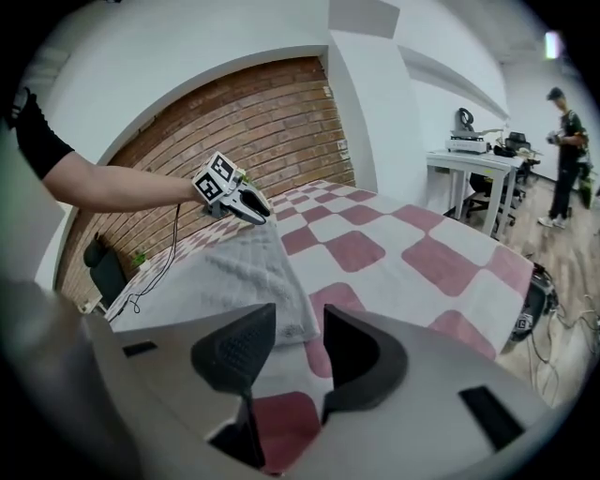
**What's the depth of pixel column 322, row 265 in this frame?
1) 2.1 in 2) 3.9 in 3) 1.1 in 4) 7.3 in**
4

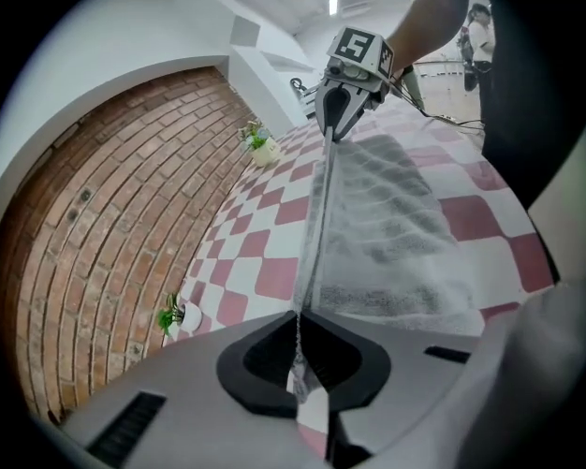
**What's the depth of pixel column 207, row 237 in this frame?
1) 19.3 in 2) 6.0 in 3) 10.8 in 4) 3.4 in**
1

